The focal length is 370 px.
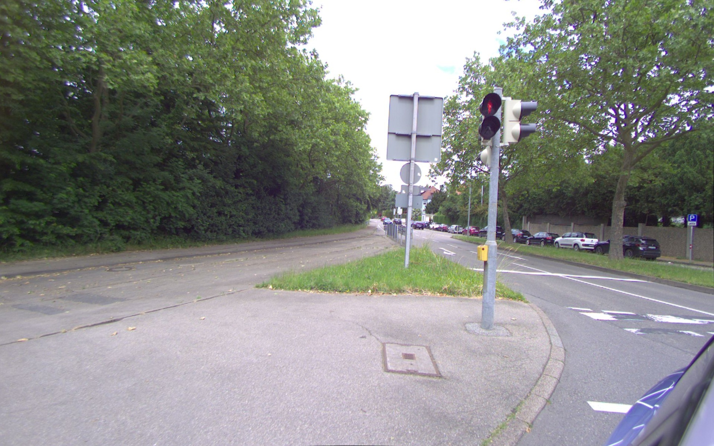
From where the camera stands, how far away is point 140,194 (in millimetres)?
14951

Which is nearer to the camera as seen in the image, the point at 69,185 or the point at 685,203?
the point at 69,185

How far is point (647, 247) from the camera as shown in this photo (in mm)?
24426

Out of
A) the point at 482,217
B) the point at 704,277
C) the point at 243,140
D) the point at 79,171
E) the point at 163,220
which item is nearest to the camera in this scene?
the point at 704,277

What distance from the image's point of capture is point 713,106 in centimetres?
1403

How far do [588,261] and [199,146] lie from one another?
1902cm

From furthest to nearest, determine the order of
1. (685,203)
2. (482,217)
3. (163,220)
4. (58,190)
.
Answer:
(482,217)
(685,203)
(163,220)
(58,190)

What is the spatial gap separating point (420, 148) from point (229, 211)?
12.2m

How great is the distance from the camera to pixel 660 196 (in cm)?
2717

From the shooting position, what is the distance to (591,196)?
33.3 m

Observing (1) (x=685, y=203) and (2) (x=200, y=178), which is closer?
(2) (x=200, y=178)

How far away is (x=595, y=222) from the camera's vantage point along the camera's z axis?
114 ft

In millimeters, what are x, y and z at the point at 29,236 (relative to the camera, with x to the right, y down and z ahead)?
(-10883, 591, 12451)

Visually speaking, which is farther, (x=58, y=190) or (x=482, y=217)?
(x=482, y=217)

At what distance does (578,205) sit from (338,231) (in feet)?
77.2

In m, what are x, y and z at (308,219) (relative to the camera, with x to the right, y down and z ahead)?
(-3.82, 0.05, 31.99)

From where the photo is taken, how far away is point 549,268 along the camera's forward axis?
42.8 feet

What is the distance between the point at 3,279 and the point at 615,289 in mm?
15106

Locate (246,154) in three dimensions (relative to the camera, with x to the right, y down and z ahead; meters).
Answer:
(-5.87, -3.46, 20.48)

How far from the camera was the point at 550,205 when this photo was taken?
40.5 metres

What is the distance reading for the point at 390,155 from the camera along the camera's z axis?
1013 cm

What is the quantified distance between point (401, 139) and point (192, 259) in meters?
8.72

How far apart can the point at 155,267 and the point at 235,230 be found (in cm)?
894
